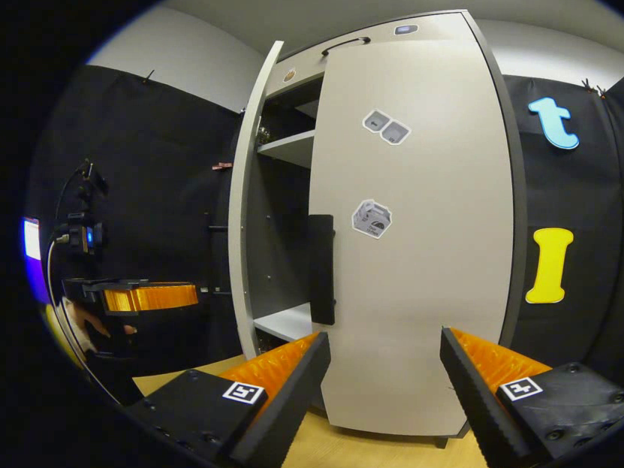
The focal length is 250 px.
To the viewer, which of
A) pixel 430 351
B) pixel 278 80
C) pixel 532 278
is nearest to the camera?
pixel 430 351

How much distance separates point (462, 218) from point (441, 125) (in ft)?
0.423

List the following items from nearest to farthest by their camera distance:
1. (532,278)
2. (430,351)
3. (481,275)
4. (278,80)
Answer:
(481,275), (430,351), (278,80), (532,278)

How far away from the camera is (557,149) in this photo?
1.441ft

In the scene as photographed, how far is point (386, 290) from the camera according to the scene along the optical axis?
0.259 meters

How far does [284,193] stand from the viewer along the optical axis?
588 mm

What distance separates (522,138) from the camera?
527 millimetres

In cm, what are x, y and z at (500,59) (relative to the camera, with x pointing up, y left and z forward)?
(91.3, -75.1, 53.5)

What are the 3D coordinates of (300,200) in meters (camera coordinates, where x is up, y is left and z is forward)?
(0.097, 0.032, 0.630)

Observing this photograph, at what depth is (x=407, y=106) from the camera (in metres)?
0.240

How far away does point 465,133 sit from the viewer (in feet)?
0.687

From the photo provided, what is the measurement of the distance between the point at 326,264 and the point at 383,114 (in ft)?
0.717

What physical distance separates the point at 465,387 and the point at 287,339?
428 millimetres

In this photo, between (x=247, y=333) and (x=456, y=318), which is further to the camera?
(x=247, y=333)

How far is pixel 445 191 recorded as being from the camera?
224 millimetres

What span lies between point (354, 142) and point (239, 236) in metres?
0.314

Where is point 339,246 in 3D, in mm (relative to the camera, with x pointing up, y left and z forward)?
(-17, -33, 285)

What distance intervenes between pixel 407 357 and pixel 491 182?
0.870 feet

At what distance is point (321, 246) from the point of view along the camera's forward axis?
0.268 m

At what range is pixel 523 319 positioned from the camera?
1.838ft

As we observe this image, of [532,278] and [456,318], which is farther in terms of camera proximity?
[532,278]

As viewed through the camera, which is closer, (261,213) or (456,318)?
(456,318)

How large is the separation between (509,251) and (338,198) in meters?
0.213
